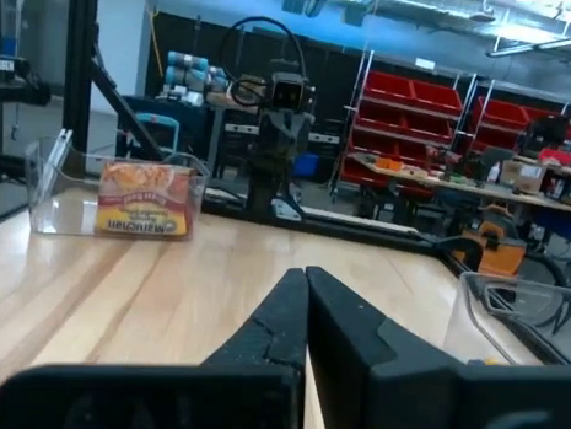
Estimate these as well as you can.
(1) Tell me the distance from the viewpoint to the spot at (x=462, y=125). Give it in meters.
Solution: 4.353 meters
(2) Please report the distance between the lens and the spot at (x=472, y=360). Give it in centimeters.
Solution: 40.9 centimeters
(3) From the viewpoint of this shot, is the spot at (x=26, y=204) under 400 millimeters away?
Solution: No
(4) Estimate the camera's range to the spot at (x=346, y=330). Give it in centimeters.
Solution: 7.0 centimeters
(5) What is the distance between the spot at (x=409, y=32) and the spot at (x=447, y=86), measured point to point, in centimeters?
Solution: 99.7 centimeters
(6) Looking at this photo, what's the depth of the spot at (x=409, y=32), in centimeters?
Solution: 477.9 centimeters
